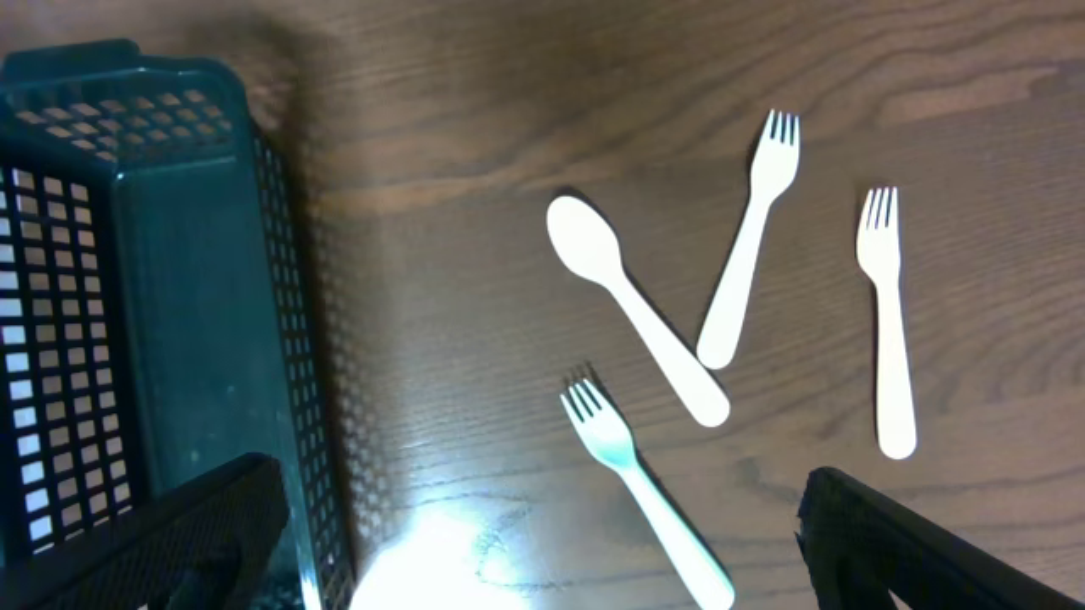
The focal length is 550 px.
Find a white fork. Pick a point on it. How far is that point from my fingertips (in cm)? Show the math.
Where the fingertips would meet: pixel (536, 504), depth: about 9.5 cm
White fork: pixel (879, 221), depth: about 32.7 cm
Forward = object depth - fingertip depth = 32.7 - 9.5 = 23.2 cm
Right of the fingertips: about 20.5 cm
Down from the fingertips: about -8.4 cm
Distance = sqrt(forward^2 + right^2 + down^2) = sqrt(23.2^2 + 20.5^2 + (-8.4)^2) = 32.1 cm
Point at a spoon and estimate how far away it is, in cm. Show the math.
Position in the image: (582, 234)
Edge pixels: (553, 200), (720, 422)
Size in pixels = sqrt((720 - 553)^2 + (422 - 200)^2) = 278 px
Real size: about 16.0 cm
Distance = focal length * real size / size in pixels = 550 * 16.0 / 278 = 31.7 cm
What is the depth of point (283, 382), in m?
0.230
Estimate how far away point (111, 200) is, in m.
0.307
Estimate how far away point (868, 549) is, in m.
0.076
